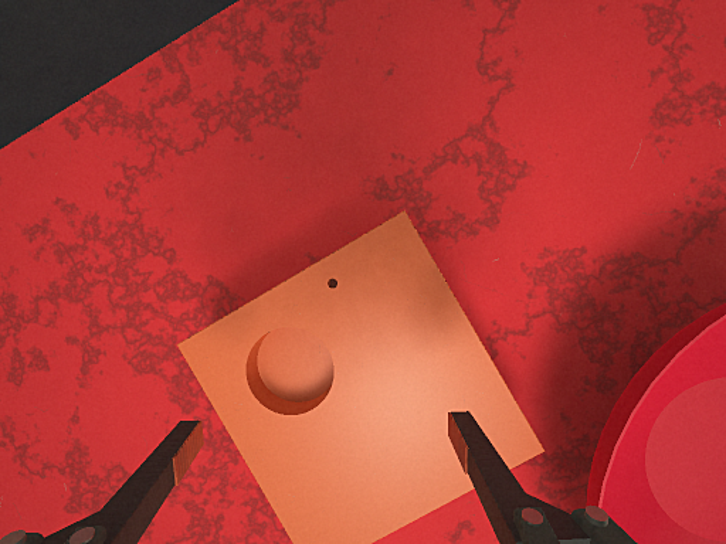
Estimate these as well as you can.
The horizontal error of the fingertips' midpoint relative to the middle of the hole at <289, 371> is 1.2in.
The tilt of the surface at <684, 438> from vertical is 90°.
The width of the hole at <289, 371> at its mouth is 1.9in.
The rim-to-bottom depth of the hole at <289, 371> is 0.7in.
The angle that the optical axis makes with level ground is 87°.
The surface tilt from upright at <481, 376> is 90°.
